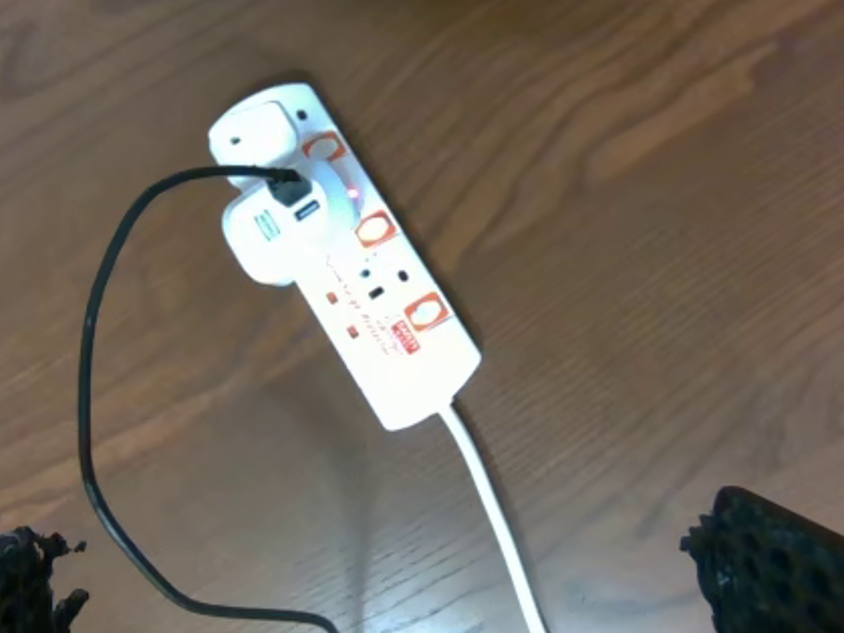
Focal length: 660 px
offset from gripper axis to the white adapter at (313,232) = Left 0.8 inches, down 0.9 inches.
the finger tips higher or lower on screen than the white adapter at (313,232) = Lower.
